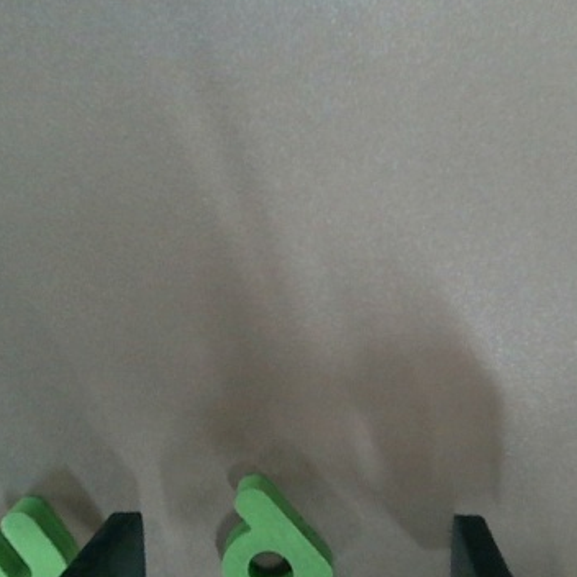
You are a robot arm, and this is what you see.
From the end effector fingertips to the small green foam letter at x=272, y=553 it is 7mm.
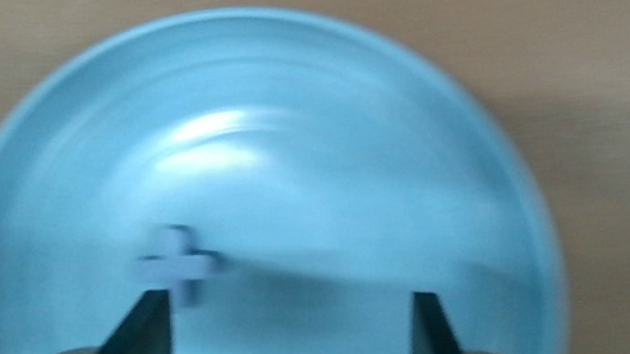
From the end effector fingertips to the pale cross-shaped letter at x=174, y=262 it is 50mm.
